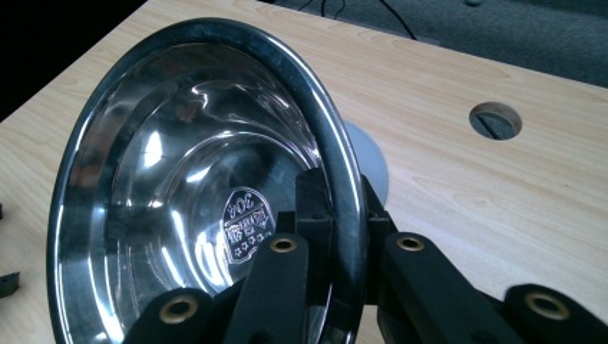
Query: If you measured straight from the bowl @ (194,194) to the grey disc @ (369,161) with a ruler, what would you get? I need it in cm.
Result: About 18.4 cm.
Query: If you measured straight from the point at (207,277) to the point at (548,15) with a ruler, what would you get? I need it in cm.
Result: About 170.6 cm.
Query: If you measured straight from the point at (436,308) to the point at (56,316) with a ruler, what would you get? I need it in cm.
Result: About 17.4 cm.
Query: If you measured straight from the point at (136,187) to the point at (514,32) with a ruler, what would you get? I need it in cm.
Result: About 156.8 cm.
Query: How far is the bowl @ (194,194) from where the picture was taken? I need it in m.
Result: 0.181 m from the camera.
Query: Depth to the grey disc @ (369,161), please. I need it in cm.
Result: Close to 31.0 cm.
